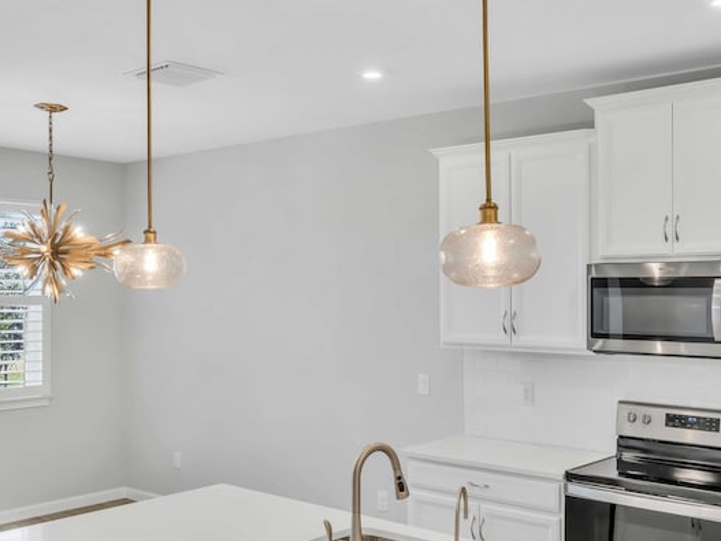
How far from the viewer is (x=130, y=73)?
373 centimetres

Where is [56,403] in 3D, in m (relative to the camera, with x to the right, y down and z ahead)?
(-2.17, 0.95, 5.96)

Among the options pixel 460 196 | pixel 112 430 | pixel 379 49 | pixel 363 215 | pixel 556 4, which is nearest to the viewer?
pixel 556 4

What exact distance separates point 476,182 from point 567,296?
69 centimetres

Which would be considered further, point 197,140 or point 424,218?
point 197,140

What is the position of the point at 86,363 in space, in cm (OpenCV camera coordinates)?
(-202, 69, 617)

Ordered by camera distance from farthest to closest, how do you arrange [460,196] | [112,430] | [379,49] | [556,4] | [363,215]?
[112,430] > [363,215] > [460,196] > [379,49] > [556,4]

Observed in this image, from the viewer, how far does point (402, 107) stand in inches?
176

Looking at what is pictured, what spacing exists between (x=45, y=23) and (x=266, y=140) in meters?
2.44

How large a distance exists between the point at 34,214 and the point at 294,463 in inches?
99.8

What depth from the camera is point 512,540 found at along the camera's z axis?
3625 millimetres

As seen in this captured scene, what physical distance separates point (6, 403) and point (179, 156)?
2.07 metres

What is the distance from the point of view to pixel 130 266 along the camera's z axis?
2.52m

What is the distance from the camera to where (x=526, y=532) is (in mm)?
3586

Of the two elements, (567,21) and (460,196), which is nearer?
(567,21)

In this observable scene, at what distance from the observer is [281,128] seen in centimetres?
502

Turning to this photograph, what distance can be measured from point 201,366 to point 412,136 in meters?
2.29

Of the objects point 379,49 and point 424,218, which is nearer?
point 379,49

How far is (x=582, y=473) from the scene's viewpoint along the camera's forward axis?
11.4ft

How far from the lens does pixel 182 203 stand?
6.00 m

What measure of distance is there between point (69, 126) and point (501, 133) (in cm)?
252

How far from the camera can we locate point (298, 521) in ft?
8.91

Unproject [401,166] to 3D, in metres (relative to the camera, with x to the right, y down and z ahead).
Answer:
(0.23, -0.58, 4.72)
